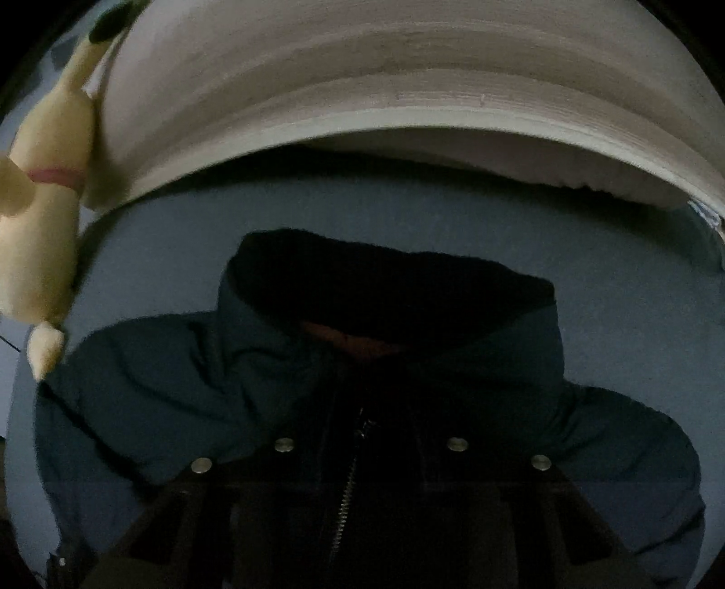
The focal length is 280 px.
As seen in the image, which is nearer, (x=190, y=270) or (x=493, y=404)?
(x=493, y=404)

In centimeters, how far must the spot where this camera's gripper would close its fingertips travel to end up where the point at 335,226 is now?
10.5

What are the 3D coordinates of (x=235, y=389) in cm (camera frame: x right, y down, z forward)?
(-6.2, 3.4, 11.6)

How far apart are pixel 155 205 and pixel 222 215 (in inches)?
4.54

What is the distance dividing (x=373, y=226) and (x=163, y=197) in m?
0.233

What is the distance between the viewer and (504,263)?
6.01 inches

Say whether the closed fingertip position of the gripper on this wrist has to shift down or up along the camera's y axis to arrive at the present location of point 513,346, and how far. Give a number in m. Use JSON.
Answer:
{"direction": "up", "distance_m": 0.024}

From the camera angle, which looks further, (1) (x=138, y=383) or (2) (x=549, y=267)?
(2) (x=549, y=267)

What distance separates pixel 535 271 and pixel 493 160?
9.8 centimetres

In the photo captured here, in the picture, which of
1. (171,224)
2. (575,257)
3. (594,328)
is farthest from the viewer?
(171,224)

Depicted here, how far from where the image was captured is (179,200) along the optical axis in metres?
0.203

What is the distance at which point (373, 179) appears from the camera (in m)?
0.193

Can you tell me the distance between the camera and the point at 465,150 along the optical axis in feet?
0.576

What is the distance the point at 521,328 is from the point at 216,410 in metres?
0.146

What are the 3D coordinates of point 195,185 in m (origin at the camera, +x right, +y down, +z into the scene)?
(-0.171, -0.129, 0.212)

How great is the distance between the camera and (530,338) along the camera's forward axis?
106 millimetres

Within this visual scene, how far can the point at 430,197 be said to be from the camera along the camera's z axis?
0.181 meters

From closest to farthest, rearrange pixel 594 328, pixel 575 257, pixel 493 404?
1. pixel 493 404
2. pixel 594 328
3. pixel 575 257

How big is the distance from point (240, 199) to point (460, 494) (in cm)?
23.1

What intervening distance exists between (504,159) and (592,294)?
0.392ft

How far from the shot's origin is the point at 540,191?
0.608 ft

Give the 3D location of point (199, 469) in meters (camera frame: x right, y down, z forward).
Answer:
(-0.051, 0.045, 0.062)

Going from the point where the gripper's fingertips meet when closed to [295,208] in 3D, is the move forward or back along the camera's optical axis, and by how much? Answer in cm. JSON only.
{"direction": "forward", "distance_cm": 5.2}

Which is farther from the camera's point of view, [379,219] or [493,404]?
[379,219]

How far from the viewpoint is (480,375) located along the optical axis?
0.109 m

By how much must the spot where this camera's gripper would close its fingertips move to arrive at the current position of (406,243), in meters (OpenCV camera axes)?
(0.021, -0.080, 0.032)

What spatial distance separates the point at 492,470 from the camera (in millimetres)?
67
